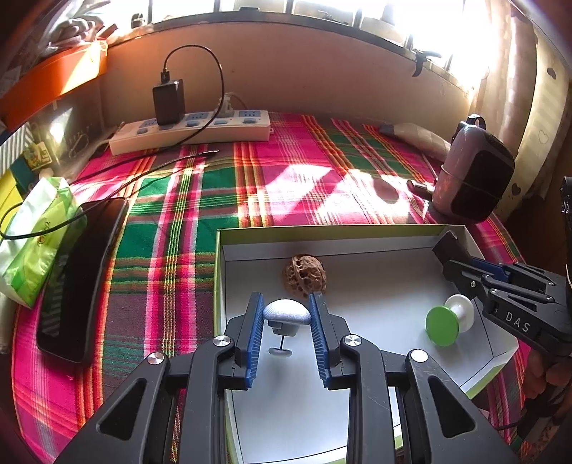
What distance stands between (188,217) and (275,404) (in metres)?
0.161

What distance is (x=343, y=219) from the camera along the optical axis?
20.5 centimetres

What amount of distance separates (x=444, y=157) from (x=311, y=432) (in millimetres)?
497

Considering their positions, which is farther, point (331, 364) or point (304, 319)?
point (304, 319)

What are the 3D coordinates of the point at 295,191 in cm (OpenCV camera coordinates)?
(1.0, -5.2, 22.0)

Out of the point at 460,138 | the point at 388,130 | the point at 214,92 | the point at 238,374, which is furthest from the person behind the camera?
the point at 388,130

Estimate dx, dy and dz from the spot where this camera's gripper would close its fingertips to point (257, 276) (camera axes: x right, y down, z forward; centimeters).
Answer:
(-2.0, -1.1, 2.3)

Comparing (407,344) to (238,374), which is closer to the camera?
(238,374)

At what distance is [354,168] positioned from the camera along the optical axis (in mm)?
275

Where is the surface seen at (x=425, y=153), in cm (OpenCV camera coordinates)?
(28.9, -18.6, 36.4)

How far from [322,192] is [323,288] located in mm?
122

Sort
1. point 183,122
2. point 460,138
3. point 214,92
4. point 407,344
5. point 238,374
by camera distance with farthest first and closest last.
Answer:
point 214,92 → point 183,122 → point 460,138 → point 407,344 → point 238,374

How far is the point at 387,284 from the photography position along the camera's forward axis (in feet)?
0.534

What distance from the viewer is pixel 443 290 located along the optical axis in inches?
6.51

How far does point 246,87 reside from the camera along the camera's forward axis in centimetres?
34.4

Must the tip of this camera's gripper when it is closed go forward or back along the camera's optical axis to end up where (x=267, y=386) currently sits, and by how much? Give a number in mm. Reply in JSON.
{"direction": "back", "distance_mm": 21}

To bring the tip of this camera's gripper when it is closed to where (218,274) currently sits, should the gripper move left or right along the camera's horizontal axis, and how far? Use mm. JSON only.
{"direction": "left", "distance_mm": 39}

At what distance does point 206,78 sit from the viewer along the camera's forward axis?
12.32 inches

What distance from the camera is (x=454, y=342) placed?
0.439 ft

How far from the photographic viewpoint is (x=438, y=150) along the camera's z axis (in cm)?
34.4

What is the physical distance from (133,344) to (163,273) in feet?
0.190

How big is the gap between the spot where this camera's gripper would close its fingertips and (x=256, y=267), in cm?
3.8

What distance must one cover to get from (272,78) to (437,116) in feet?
1.403

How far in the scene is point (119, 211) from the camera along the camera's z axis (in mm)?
161

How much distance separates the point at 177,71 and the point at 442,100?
611mm

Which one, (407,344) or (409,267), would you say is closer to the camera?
(407,344)

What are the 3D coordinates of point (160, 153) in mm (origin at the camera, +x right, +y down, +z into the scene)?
(-172, -123, 250)
